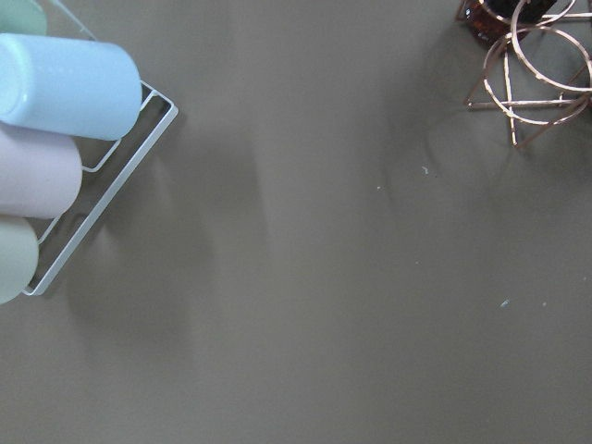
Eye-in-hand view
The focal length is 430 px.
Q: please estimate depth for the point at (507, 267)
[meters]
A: roughly 0.381 m
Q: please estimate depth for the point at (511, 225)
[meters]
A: roughly 0.386 m
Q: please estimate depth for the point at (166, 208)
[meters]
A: roughly 0.413 m
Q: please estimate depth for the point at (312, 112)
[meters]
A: roughly 0.417 m
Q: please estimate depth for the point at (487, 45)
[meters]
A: roughly 0.414 m
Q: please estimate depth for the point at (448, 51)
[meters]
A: roughly 0.416 m
